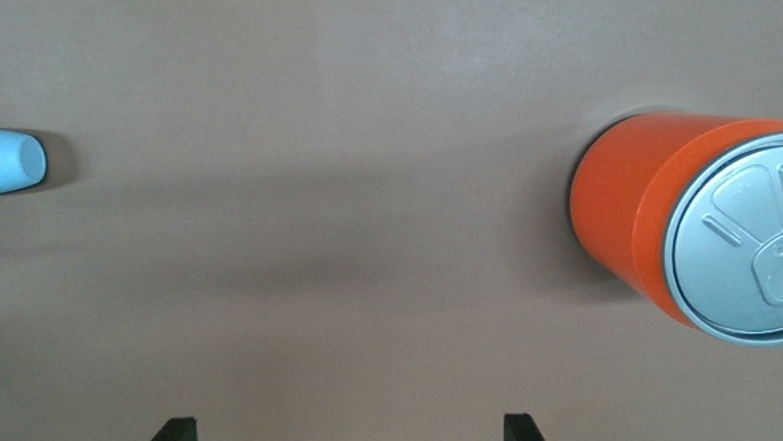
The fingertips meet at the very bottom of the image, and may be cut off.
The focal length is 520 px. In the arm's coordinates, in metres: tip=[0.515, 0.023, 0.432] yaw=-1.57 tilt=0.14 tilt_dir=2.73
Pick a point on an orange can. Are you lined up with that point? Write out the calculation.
Orange can: at (692, 205)
Where the gripper would land: (393, 193)
Error right in the image ≈ 0.226 m
Error up in the image ≈ 0.023 m (measured parallel to the ground, though from here the point appears below the landing spot)
Image right, in the arm's axes = (cos(yaw), sin(yaw)) = (cos(-1.57), sin(-1.57)) = (0.001, -1.000)
Image up, in the arm's axes = (-sin(yaw), cos(yaw)) = (1.000, 0.001)
Move = error right × image right + error up × image up = 0.226 × (0.001, -1.000) + 0.023 × (1.000, 0.001) = (0.023, -0.226) m
Goal = tip + move = (0.515, 0.023) + (0.023, -0.226) = (0.538, -0.203) m
Distance to move = √(0.023² + (-0.226)²) = 0.227 m
Lined up (within 0.02 m)? 0.227 ≥ 0.02, so no
